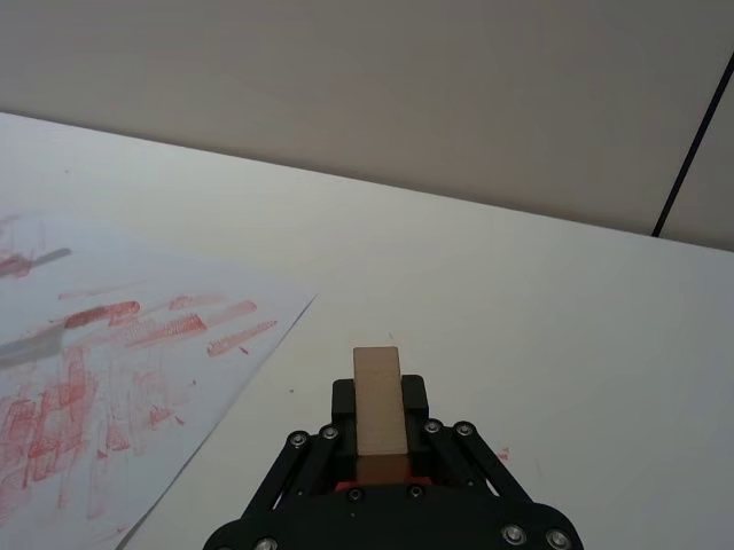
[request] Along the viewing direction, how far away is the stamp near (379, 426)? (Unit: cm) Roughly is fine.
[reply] roughly 15 cm
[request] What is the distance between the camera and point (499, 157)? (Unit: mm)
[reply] roughly 344 mm
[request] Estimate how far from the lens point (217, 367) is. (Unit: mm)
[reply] roughly 248 mm
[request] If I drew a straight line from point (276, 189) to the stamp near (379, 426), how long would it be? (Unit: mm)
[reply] roughly 287 mm
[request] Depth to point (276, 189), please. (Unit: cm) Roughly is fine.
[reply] roughly 40 cm
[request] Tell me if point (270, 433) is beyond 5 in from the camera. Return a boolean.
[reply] true
